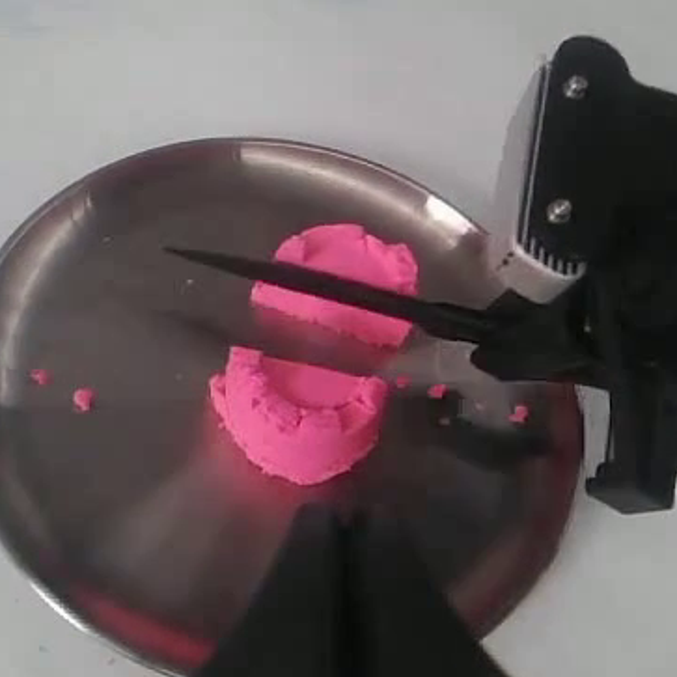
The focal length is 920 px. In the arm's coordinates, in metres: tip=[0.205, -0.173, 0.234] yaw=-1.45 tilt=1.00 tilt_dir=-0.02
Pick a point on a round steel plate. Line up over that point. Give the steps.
Round steel plate: pixel (97, 519)
Where the gripper would land: below the image
Offset right in the image ~ -0.045 m
Offset up in the image ~ 0.100 m
Image right, in the arm's axes = (cos(yaw), sin(yaw)) = (cos(-1.45), sin(-1.45)) = (0.121, -0.993)
Image up, in the arm's axes = (-sin(yaw), cos(yaw)) = (0.993, 0.121)
Move = offset right * image right + offset up * image up = -0.045 * (0.121, -0.993) + 0.100 * (0.993, 0.121) = (0.094, 0.057) m
Target = tip + move = (0.205, -0.173) + (0.094, 0.057) = (0.299, -0.116) m
Distance to move = sqrt(0.094**2 + 0.057**2) = 0.110 m
Lined up before moving (within 0.02 m)? 0.110 >= 0.02, so no
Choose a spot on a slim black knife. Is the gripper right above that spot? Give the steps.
Slim black knife: pixel (338, 291)
Where the gripper would land: below the image
Offset right in the image ~ 0.030 m
Offset up in the image ~ 0.167 m
Image right, in the arm's axes = (cos(yaw), sin(yaw)) = (cos(-1.45), sin(-1.45)) = (0.121, -0.993)
Image up, in the arm's axes = (-sin(yaw), cos(yaw)) = (0.993, 0.121)
Move = offset right * image right + offset up * image up = 0.030 * (0.121, -0.993) + 0.167 * (0.993, 0.121) = (0.169, -0.010) m
Target = tip + move = (0.205, -0.173) + (0.169, -0.010) = (0.374, -0.183) m
Distance to move = sqrt(0.169**2 + (-0.010)**2) = 0.169 m
Lined up (within 0.02 m)? 0.169 >= 0.02, so no
